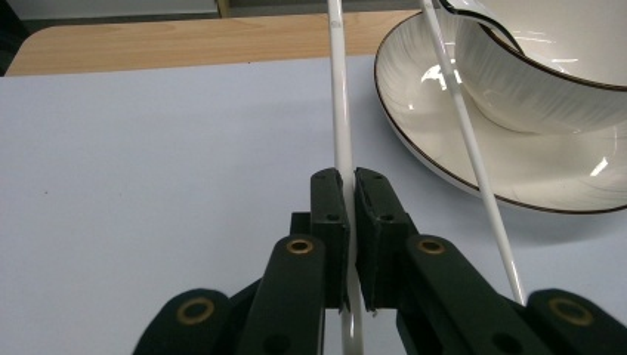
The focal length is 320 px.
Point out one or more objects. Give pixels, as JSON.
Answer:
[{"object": "white chopstick", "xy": [340, 111]}]

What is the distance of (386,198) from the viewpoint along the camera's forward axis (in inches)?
3.36

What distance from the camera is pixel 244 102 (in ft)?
0.749

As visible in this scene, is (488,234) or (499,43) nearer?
(499,43)

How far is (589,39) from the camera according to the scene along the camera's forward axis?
200 millimetres

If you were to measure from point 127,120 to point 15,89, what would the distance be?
92 mm

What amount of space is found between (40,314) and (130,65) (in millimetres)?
207

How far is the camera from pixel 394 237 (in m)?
0.076

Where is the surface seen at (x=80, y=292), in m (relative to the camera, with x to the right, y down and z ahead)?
(-0.115, 0.056, 0.157)

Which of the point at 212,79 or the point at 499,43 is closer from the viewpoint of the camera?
the point at 499,43

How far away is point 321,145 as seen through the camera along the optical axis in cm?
21.0

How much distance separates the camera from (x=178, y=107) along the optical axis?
224 mm

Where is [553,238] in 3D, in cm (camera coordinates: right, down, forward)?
(13.6, 3.5, 18.0)

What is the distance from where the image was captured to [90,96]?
227mm

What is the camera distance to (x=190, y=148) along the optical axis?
0.673 ft

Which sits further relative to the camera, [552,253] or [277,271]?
[552,253]

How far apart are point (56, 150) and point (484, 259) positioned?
263 mm

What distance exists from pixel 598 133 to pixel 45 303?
1.078 ft
